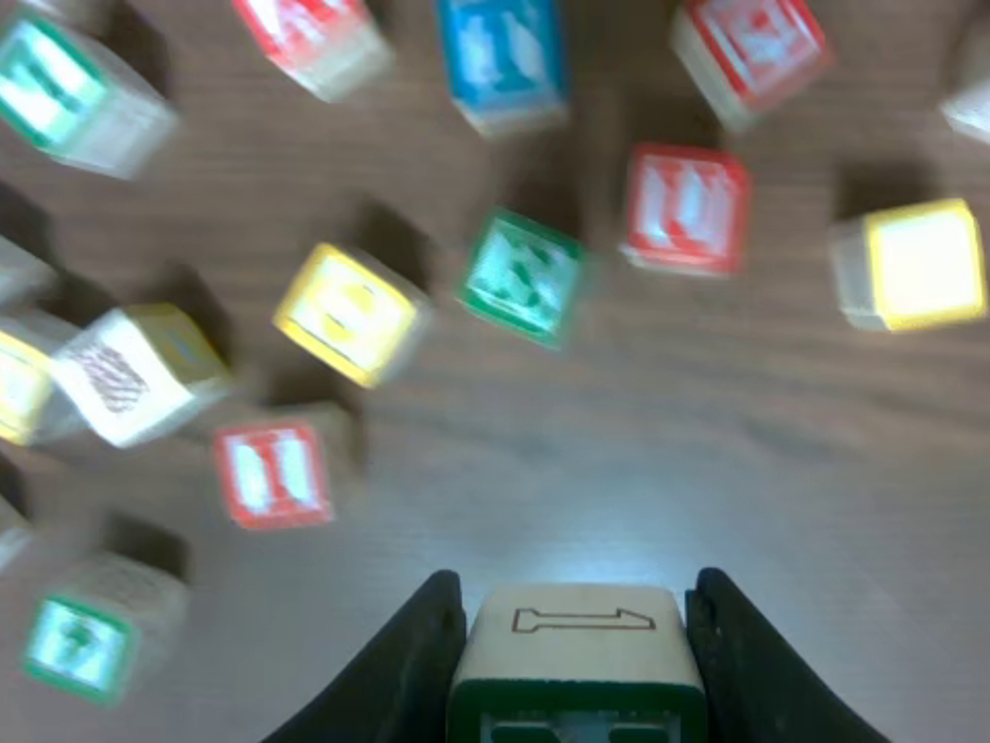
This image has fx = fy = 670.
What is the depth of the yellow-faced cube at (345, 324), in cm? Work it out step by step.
True span ≈ 3.3 cm
Endpoints: (323, 360), (383, 266)
Span in the image = √((383 − 323)² + (360 − 266)²) = 112 px
Distance = focal length × true span ÷ span in the image = 670 × 3.3 ÷ 112 = 19.7 cm
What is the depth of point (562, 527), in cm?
23.4
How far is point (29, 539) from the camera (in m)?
0.238
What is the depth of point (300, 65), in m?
0.192
